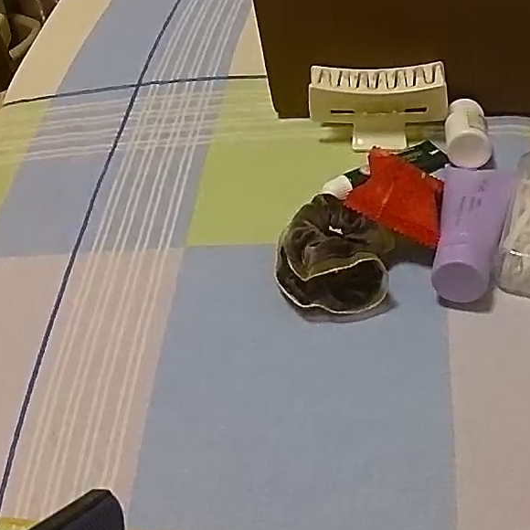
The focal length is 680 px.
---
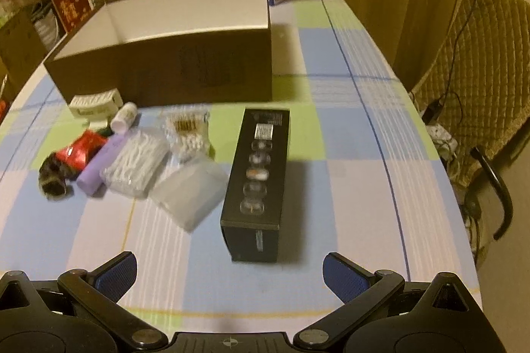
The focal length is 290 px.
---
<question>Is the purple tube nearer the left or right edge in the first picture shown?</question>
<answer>right</answer>
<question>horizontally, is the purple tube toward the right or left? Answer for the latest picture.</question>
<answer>left</answer>
